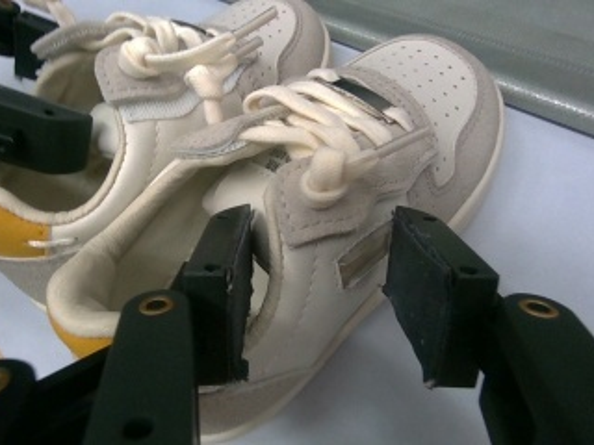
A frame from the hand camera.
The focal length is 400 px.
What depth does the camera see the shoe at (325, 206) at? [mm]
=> I'd say 87 millimeters.
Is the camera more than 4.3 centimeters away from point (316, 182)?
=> Yes
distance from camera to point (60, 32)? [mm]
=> Depth: 148 millimeters.
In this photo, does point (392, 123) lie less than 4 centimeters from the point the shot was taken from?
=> No
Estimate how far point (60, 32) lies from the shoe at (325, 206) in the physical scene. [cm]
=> That's roughly 13.2 centimeters.
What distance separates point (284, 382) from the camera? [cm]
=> Point (284, 382) sits about 9.3 centimeters away.
